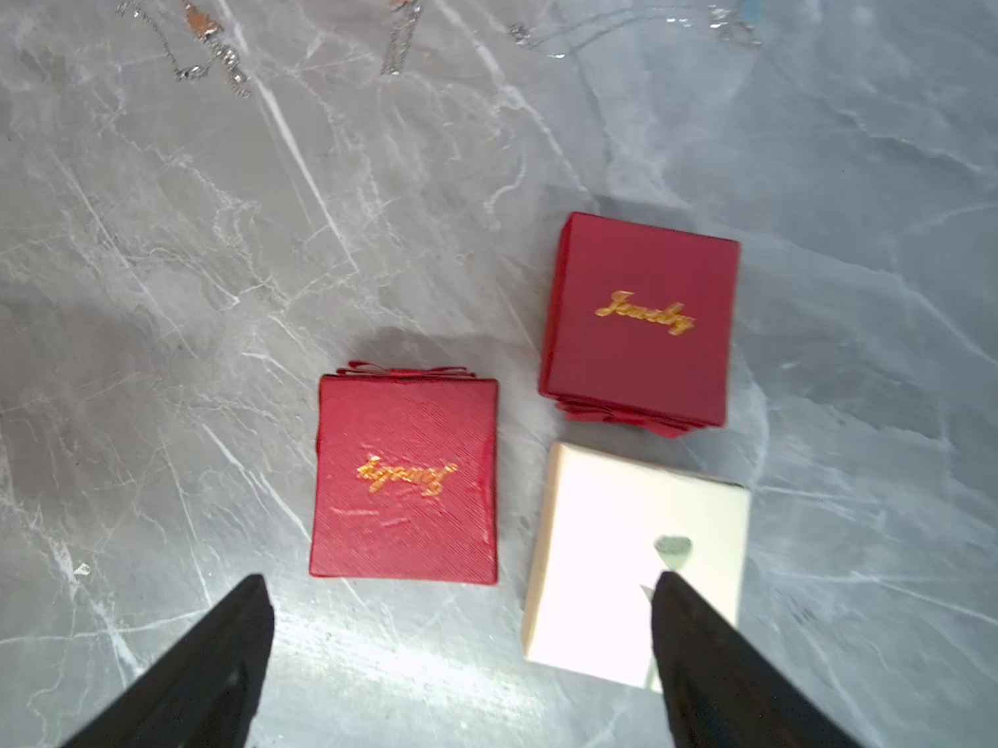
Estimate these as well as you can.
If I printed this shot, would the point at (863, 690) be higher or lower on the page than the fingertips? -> The point at (863, 690) is lower in the shot.
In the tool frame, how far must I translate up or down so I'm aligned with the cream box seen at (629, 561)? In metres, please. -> The gripper should go 0.080 metres down.
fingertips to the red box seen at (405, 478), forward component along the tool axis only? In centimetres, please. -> Approximately 9.4 centimetres.
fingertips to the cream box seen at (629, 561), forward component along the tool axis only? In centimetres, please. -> Approximately 7.3 centimetres.
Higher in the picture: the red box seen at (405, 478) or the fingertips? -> The red box seen at (405, 478) is higher in the picture.
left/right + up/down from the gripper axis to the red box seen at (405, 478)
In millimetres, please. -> Shift 27 millimetres left and 55 millimetres down.
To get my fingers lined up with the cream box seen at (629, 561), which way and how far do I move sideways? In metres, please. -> That's 0.073 metres right.
